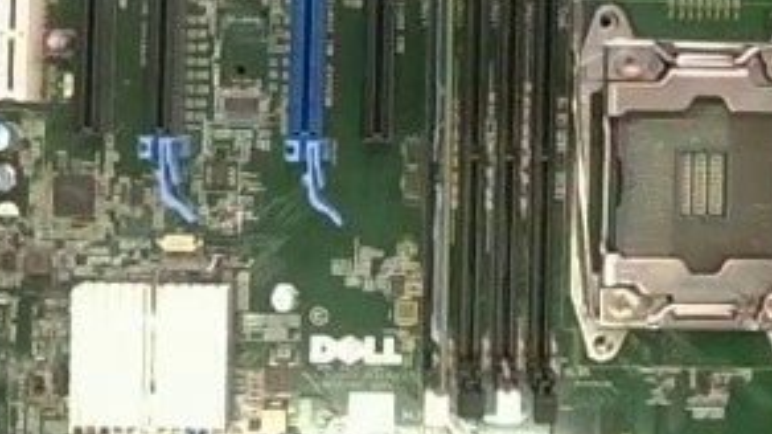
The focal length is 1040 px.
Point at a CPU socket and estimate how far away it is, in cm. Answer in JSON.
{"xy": [704, 197], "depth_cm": 30.8}
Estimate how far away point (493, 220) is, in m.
0.31
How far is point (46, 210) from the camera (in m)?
0.30
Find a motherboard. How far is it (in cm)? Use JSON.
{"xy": [421, 62], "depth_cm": 30.9}
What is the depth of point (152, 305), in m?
0.30
